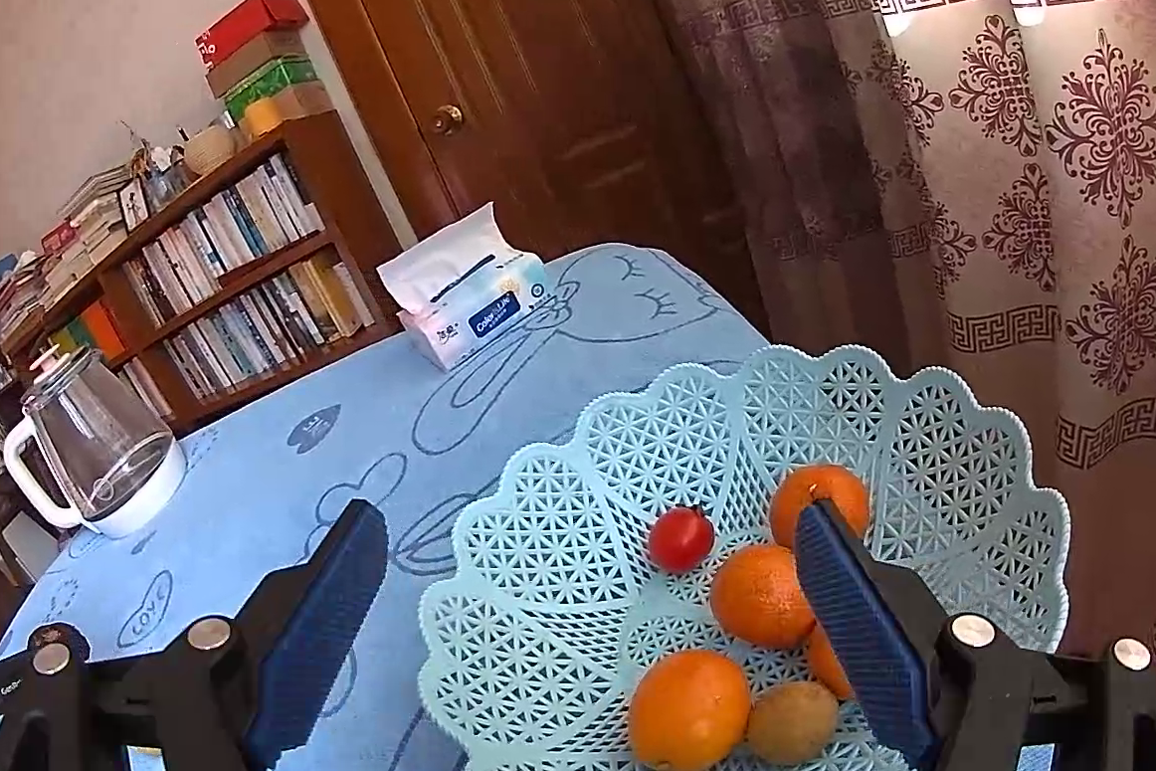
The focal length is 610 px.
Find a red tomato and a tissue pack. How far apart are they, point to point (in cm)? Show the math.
Red tomato: pixel (682, 536), depth ≈ 23.1 cm
Tissue pack: pixel (462, 285), depth ≈ 53.1 cm
Gap across the image ≈ 19.6 cm
Depth gap = 53.1 − 23.1 = 30.0 cm
Total distance = √(gap across the image² + depth gap²) = √(19.6² + 30.0²) = 35.8 cm
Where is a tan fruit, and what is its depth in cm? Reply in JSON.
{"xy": [793, 715], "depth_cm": 14.5}
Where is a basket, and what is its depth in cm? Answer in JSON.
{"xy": [555, 608], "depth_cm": 22.7}
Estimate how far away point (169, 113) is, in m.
1.315
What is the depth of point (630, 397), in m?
0.275
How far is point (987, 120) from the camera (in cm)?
49.0
